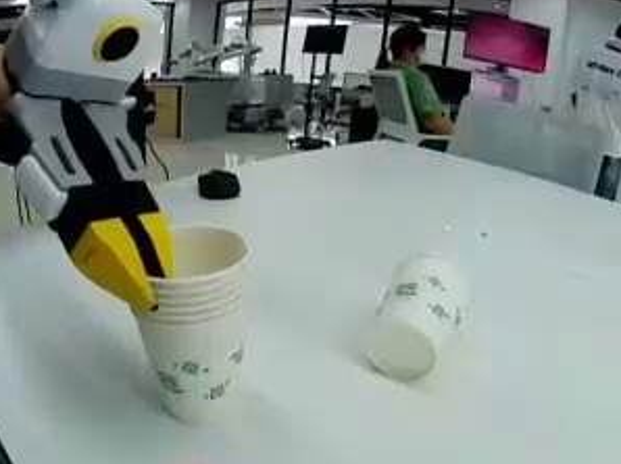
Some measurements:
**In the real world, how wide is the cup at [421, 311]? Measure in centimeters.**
I'd estimate 5.4 centimeters.

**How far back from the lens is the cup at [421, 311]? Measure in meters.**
The camera is 0.308 meters from the cup at [421, 311].

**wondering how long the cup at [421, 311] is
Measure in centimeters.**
Estimated 10.1 centimeters.

